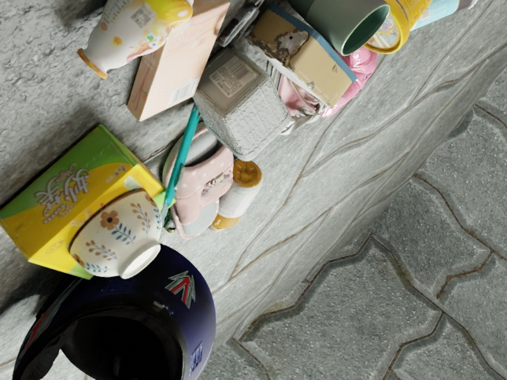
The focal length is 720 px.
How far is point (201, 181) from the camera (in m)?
1.070
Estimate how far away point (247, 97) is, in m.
0.860
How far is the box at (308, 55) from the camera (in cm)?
91.6
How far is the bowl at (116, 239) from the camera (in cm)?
83.2
